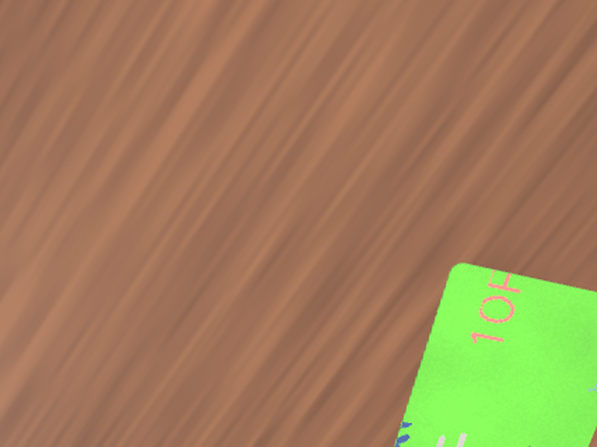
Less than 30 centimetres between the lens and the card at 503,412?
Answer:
Yes
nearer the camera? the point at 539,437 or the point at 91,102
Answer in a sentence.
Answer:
Between the point at 91,102 and the point at 539,437, the nearer to the camera turns out to be the point at 91,102.
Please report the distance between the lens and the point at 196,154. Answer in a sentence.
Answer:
Seen from the camera, the point at 196,154 lies at a depth of 19.2 centimetres.
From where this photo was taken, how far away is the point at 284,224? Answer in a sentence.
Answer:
Looking through the camera, the point at 284,224 is about 19.8 centimetres away.
